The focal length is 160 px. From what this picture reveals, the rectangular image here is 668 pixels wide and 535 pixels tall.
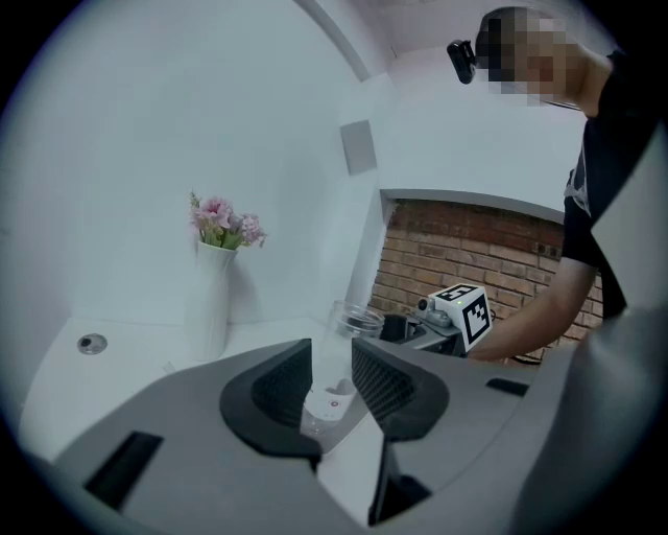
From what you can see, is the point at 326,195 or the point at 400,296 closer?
the point at 326,195

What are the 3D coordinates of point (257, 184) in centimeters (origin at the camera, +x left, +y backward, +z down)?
(22.3, -40.1, -23.8)

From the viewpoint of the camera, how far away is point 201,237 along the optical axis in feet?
0.76

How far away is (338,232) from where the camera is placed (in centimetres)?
68.3

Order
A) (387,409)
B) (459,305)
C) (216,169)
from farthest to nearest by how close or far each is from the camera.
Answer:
(216,169), (459,305), (387,409)

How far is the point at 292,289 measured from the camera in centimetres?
59.3

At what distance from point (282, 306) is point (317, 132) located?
2.284 feet

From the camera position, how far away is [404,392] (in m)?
0.05

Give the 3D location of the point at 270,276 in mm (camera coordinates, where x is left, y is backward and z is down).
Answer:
(214, -510, 34)

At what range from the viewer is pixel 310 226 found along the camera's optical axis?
59.6 cm

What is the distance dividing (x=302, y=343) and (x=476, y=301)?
207mm

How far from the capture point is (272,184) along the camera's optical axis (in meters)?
0.44

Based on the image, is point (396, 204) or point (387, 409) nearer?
point (387, 409)

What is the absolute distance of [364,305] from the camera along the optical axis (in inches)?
30.03

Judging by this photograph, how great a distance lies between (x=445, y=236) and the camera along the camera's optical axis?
1.995ft

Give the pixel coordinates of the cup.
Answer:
[340, 344]

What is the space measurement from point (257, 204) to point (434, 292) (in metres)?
0.74

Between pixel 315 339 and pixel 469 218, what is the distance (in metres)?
0.80
